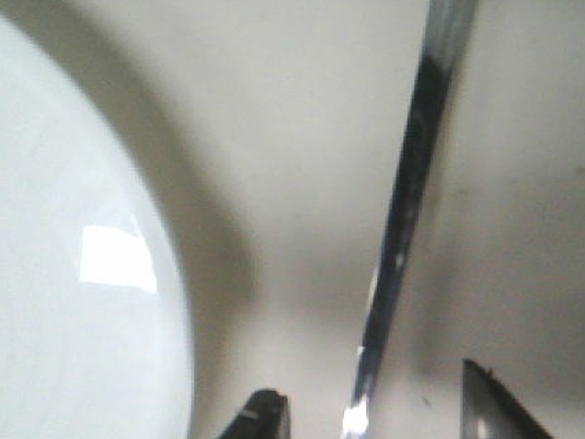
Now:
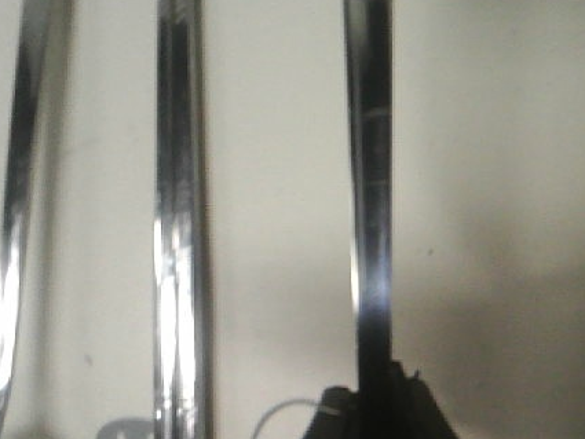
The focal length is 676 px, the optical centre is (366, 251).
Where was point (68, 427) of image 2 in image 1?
out of view
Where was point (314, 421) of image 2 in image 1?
on the gripper
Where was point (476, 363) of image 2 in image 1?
out of view
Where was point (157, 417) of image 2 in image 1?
out of view
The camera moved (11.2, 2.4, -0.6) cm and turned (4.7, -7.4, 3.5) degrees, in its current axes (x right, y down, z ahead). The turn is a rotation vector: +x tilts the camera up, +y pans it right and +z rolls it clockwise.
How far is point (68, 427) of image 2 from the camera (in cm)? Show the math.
Match in image 1: out of view, so can't triangulate
Depth by eye ≈ 17.9 cm
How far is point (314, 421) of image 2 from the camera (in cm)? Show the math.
Match in image 1: it moves with the camera, so can't triangulate
Depth by eye ≈ 9.9 cm
